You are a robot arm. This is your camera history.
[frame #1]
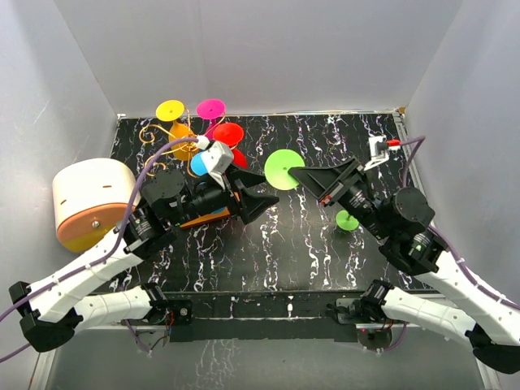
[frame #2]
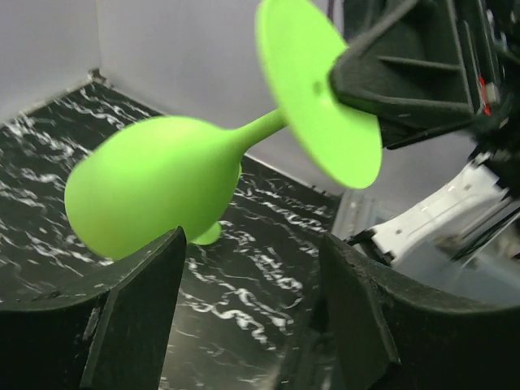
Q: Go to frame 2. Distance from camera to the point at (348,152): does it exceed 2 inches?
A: Yep
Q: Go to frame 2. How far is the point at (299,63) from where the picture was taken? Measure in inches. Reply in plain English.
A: 4.1 inches or so.
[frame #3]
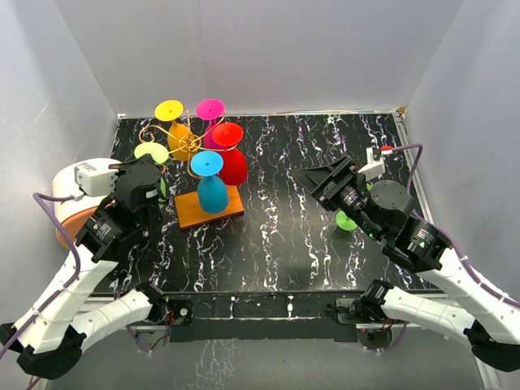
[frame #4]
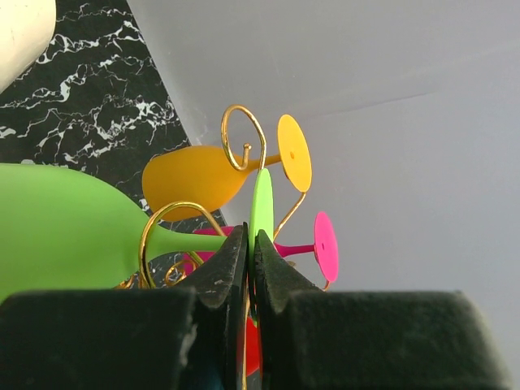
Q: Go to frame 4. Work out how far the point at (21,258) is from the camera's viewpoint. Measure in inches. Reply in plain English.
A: It's 5.3 inches away.
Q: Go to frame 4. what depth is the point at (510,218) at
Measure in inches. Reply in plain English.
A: Depth: 23.4 inches.
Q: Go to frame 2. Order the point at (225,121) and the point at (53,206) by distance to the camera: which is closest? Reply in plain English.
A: The closer one is the point at (53,206).
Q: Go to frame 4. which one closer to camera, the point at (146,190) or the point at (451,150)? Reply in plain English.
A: The point at (146,190) is the nearer one.
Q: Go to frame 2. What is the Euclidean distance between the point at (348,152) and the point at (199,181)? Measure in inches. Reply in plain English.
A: About 3.1 inches.
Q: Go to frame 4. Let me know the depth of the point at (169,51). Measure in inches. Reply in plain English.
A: The depth is 25.8 inches.
